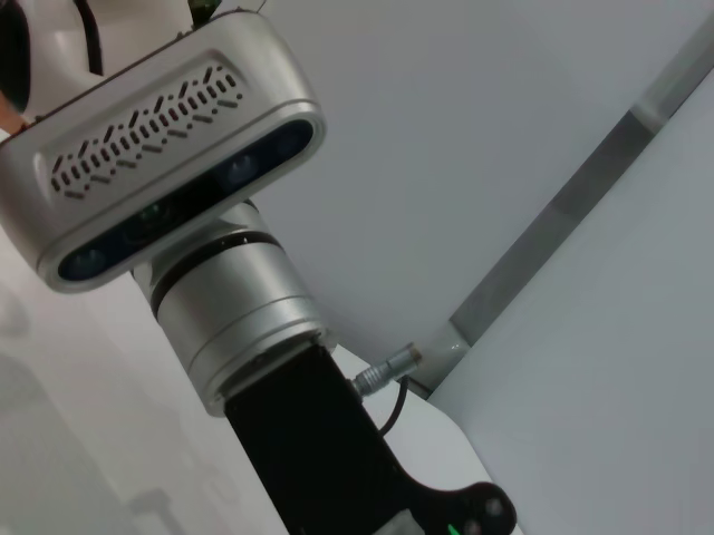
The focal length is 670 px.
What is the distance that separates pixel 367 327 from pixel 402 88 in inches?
11.31

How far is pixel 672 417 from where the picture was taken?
534 millimetres

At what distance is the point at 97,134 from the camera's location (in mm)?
158

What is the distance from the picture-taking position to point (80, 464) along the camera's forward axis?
277 mm

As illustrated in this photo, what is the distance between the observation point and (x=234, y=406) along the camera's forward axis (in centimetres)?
20.4

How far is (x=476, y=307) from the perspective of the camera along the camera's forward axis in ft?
2.740

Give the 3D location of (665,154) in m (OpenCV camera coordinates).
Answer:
(0.302, -0.116, 0.686)

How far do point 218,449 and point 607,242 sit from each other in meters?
0.487

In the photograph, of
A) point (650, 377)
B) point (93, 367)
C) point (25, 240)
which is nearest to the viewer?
point (25, 240)

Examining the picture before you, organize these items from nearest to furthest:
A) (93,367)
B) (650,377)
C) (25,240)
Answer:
1. (25,240)
2. (93,367)
3. (650,377)

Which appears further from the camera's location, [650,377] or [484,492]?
[650,377]

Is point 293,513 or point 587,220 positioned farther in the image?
point 587,220

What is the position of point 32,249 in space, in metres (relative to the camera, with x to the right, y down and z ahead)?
(-0.075, -0.005, 0.155)

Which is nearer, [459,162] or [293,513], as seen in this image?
[293,513]

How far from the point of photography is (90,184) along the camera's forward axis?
6.07 inches

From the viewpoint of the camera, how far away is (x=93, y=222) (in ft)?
0.503

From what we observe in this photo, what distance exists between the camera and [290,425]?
19.9cm

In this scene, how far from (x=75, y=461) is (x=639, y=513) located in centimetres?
41.9

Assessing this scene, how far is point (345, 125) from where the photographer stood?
613mm

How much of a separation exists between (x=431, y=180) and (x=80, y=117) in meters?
0.547

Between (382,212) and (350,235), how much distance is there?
0.131 feet

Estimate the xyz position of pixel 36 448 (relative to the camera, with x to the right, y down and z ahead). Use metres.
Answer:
(-0.129, 0.071, 0.269)

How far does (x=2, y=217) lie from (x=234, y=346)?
7.1 cm
